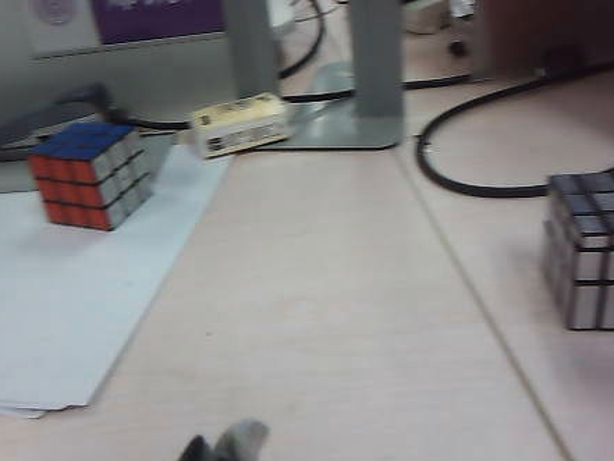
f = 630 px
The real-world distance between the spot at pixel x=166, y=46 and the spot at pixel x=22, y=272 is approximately 0.242 metres.
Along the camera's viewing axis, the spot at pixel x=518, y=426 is 0.269 metres out.
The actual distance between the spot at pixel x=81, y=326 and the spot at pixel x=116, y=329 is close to 0.022 metres.
